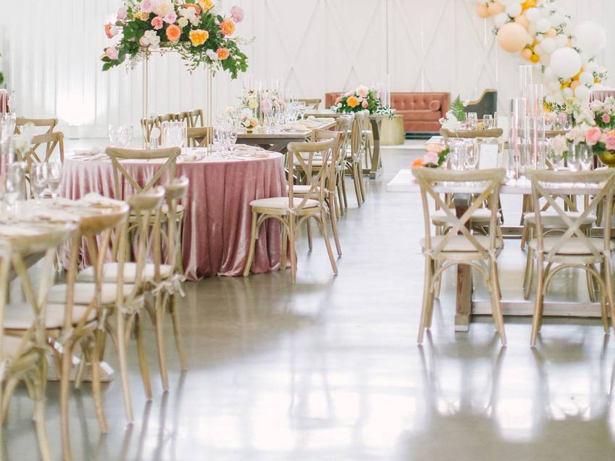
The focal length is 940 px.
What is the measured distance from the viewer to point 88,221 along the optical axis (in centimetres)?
296

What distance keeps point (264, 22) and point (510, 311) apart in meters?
13.7

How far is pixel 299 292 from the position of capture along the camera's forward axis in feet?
19.0

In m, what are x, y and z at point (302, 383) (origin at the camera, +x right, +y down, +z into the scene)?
(-0.02, 0.66, 4.07)

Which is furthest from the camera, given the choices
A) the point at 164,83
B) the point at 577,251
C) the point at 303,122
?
the point at 164,83

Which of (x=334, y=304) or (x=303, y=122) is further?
(x=303, y=122)

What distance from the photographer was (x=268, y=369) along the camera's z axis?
427 cm

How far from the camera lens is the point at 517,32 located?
15668 mm

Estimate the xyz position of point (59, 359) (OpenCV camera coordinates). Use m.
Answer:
(-0.88, 0.46, 3.35)

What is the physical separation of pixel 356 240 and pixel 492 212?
3.09 meters

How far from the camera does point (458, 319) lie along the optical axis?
4.88 m

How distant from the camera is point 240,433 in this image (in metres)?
3.50

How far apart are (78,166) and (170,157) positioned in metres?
0.86

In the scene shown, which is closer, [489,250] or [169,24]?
[489,250]

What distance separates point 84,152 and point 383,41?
11.9 m

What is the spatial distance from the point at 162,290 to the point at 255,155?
104 inches

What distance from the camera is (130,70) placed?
1747 centimetres

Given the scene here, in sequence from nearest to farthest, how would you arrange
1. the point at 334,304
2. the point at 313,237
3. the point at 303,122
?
the point at 334,304, the point at 313,237, the point at 303,122

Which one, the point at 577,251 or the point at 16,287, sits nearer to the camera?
the point at 577,251

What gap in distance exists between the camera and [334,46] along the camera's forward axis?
705 inches

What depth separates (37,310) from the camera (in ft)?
9.60

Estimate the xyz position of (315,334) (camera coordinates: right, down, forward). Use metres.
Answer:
(0.04, 0.53, 4.84)

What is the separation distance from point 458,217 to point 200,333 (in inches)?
57.9
